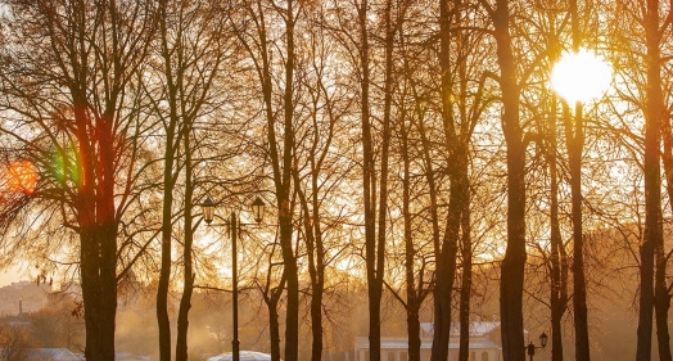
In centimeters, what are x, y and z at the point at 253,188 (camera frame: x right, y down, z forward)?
(-246, 23, 3855)

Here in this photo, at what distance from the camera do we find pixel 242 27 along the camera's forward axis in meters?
37.8

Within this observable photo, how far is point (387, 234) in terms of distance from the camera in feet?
122

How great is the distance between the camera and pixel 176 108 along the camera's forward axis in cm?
3924

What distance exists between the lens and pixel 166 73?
127 ft

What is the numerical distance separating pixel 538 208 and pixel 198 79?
39.0 ft

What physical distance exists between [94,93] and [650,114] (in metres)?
15.7

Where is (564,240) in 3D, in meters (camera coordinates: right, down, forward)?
(6.11, 1.62, 34.93)

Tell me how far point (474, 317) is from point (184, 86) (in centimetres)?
1577

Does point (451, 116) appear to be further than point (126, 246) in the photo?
No

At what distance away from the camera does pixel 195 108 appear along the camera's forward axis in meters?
38.5

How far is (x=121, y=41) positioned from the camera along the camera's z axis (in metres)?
37.0

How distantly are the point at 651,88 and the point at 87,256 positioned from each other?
1628 cm

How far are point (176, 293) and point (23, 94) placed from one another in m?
9.86

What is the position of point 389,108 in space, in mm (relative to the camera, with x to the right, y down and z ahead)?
(1396, -1886, 34056)

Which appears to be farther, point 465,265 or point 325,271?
point 325,271

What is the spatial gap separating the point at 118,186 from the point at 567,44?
14858 mm

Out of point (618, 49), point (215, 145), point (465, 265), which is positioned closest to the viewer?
point (618, 49)

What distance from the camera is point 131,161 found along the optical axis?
37.7 meters

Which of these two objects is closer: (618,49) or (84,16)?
(618,49)

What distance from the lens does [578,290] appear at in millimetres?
30611

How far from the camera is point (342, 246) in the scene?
3874 centimetres

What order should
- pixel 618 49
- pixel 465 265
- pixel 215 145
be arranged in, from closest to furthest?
pixel 618 49, pixel 465 265, pixel 215 145
